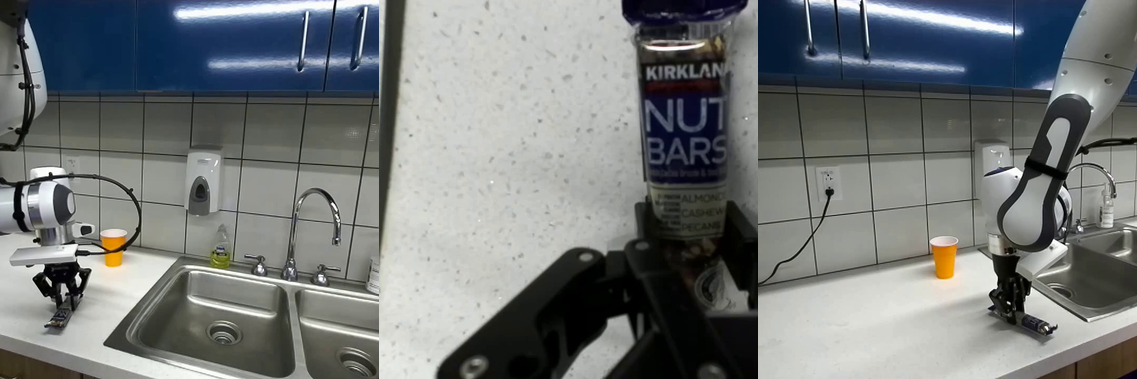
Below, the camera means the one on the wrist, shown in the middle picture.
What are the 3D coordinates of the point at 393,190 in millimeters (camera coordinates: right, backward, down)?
(-89, -209, 1)

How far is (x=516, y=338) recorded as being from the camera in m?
0.090

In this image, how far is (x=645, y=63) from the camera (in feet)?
0.426

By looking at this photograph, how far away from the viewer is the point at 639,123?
0.168 metres

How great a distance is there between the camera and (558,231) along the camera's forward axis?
196 mm

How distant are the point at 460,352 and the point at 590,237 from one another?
11.1 cm

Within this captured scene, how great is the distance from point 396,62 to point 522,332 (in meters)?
0.147

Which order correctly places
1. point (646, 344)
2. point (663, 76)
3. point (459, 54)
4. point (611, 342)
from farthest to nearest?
point (611, 342), point (459, 54), point (663, 76), point (646, 344)

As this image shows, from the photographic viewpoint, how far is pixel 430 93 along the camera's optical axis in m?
0.187

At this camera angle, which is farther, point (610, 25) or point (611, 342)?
point (611, 342)

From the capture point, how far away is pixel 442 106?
0.188 meters

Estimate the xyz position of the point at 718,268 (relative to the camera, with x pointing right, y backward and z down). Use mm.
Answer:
(62, -153, 33)

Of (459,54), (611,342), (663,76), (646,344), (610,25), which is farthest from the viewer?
(611,342)

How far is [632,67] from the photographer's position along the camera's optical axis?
161mm

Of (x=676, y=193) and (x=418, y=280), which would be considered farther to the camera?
(x=418, y=280)

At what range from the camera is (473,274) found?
21.6 centimetres

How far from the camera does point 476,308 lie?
22.3 centimetres

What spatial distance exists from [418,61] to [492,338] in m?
0.140

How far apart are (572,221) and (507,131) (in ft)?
0.174

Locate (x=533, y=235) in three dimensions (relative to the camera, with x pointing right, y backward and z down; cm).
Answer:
(-1.7, -20.0, 2.3)

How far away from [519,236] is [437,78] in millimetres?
84

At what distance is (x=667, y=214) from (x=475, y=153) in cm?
9.8

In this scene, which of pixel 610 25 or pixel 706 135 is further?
pixel 610 25
